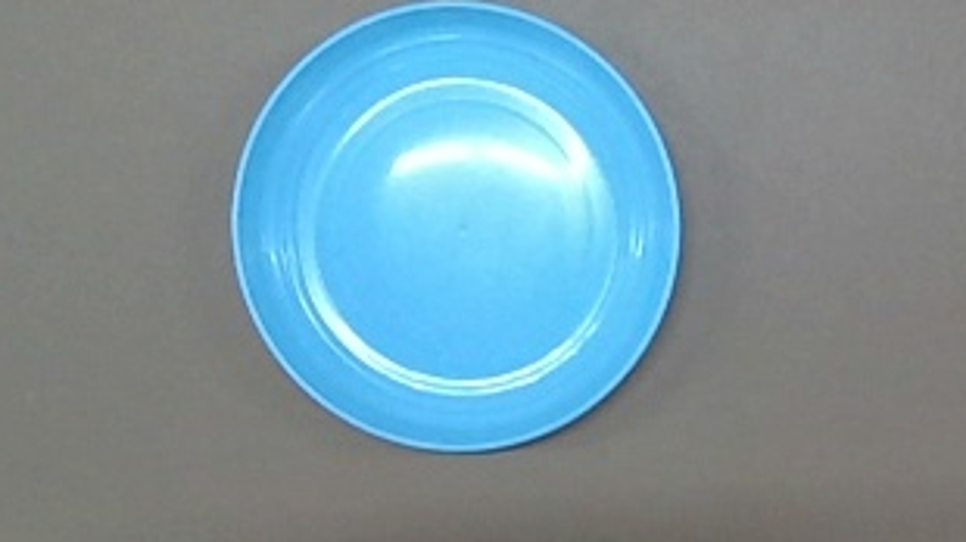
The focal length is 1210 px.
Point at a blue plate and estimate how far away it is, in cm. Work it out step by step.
Location: (456, 179)
Edges: (456, 1), (456, 450)
Size in the image = 450 − 1 = 449 px
Real size ≈ 19.9 cm
Distance from the camera = focal length × real size / size in the image = 1210 × 19.9 / 449 = 53.6 cm
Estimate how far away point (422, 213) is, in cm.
55.3
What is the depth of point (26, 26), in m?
0.55
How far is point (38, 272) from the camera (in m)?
0.56
